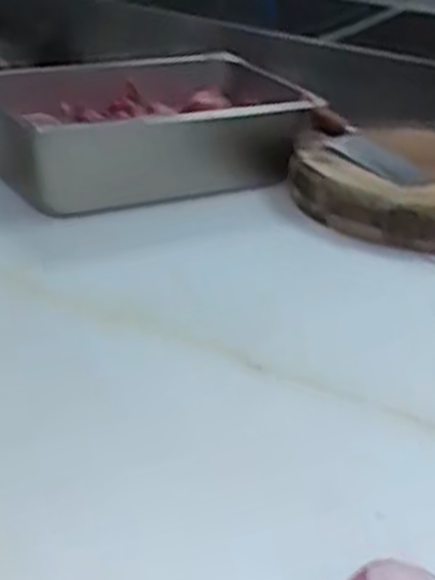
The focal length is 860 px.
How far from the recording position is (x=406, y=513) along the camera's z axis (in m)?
0.79

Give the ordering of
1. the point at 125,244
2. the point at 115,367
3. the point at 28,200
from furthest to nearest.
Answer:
the point at 28,200 → the point at 125,244 → the point at 115,367

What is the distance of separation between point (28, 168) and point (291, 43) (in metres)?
1.05

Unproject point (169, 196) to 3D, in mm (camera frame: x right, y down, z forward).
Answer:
(-78, -148, 1401)

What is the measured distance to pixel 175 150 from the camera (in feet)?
4.44

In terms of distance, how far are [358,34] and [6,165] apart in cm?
162.1

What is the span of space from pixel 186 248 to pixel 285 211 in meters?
0.24

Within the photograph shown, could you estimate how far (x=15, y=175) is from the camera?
4.460 feet

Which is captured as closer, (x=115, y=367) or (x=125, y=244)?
(x=115, y=367)

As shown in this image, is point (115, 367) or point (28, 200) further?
point (28, 200)

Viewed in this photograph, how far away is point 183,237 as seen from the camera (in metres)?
1.24

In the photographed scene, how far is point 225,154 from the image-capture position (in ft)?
4.57

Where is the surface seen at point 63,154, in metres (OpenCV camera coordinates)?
(-0.232, -0.202, 1.319)

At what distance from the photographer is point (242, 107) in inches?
53.03

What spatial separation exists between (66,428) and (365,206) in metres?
0.59

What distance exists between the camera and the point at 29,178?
1.36 meters

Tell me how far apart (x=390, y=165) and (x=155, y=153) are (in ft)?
1.18

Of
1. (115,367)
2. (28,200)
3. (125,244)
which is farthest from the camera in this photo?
(28,200)

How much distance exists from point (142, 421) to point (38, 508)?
0.15m

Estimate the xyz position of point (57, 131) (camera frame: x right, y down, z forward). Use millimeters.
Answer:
(-233, -228, 1276)

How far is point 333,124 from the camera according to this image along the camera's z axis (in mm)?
1472

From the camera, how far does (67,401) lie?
39.15 inches
